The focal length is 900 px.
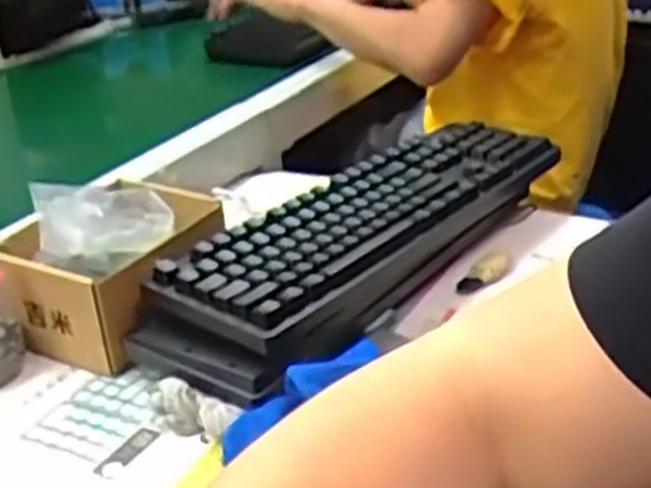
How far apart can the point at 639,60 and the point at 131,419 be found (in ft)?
3.063

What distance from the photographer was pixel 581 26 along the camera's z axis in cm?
112.1

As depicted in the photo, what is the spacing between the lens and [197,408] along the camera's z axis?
62.8cm

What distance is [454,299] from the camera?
774 mm

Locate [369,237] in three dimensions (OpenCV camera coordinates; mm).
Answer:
(36, -5, 728)

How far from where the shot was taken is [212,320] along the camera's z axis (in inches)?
25.60

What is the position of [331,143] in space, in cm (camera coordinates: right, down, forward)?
(0.9, -13.5, 120.8)

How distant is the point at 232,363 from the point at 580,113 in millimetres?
722

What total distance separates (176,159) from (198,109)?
695 millimetres

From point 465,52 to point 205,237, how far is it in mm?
464

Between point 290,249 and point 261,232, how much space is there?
38 millimetres

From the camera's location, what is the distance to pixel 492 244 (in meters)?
0.826

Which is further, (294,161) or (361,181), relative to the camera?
(294,161)

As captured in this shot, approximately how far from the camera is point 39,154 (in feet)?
4.850

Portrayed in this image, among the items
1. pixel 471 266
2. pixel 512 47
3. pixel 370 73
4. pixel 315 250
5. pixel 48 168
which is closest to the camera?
pixel 315 250

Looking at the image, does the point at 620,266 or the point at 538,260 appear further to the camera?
the point at 538,260

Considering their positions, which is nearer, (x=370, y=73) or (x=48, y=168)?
(x=370, y=73)

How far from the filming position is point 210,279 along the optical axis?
66.7cm

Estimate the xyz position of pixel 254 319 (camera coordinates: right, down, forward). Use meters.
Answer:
(-0.049, 0.052, 0.626)

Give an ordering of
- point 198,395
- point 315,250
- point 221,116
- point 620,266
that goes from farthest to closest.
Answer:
point 221,116 → point 315,250 → point 198,395 → point 620,266

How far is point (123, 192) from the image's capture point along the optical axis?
2.562 feet

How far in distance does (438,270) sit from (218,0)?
55.7 centimetres

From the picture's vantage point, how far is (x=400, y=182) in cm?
82.3
